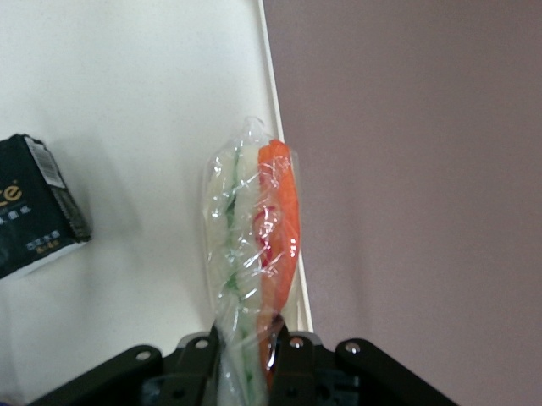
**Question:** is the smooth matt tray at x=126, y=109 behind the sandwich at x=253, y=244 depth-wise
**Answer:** yes

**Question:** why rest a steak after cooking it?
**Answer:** So it keeps more of its juices.

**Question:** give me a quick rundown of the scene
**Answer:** A black gripper at the bottom holds a clear-wrapped item with orange, white and green parts over the edge of a white surface. A dark printed package sits on that surface at the left. The right side is a plain mauve-grey surface.

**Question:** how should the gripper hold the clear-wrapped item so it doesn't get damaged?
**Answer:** Light, even grip; don't squeeze it.

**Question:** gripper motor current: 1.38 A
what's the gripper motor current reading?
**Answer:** 1.38 A

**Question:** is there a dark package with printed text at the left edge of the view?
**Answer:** Yes, there is.

